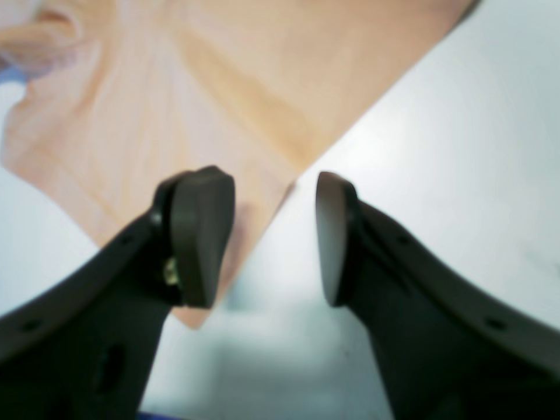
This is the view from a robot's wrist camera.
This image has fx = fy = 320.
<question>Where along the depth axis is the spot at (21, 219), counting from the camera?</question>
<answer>Approximately 0.212 meters.</answer>
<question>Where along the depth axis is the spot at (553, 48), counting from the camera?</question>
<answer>Approximately 0.159 meters.</answer>
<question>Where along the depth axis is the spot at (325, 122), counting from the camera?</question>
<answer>Approximately 0.182 meters.</answer>
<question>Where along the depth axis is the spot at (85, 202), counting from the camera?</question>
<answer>Approximately 0.203 meters.</answer>
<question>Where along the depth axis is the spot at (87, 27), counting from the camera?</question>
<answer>Approximately 0.213 meters.</answer>
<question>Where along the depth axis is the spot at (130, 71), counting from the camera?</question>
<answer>Approximately 0.205 meters.</answer>
